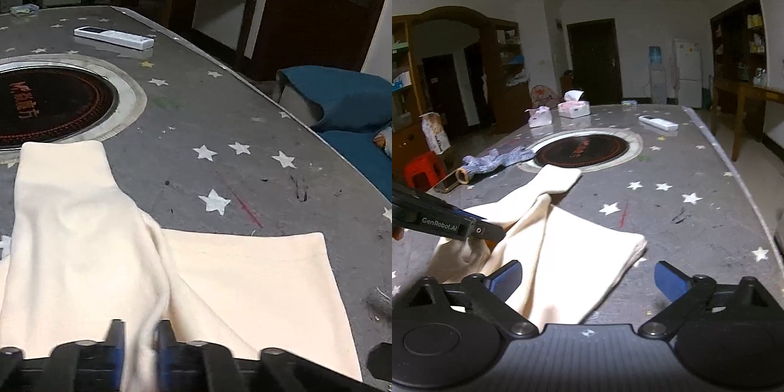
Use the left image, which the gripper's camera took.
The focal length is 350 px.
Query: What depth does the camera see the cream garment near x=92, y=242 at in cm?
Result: 18.4 centimetres.
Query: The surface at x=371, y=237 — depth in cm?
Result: 31.5 centimetres.
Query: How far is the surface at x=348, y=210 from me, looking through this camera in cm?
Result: 34.0 centimetres.
